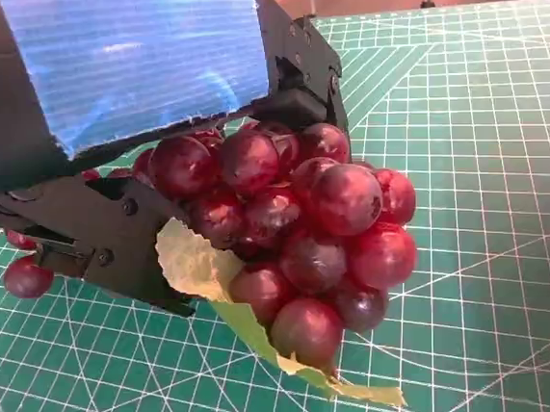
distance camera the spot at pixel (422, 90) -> Looks like 20.1 cm.
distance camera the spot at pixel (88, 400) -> Looks like 13.5 cm.
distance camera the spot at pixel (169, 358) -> Looks like 13.8 cm.
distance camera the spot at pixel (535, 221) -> Looks like 14.3 cm.
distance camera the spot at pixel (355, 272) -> Looks like 10.6 cm.
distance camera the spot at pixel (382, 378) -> Looks like 12.0 cm.
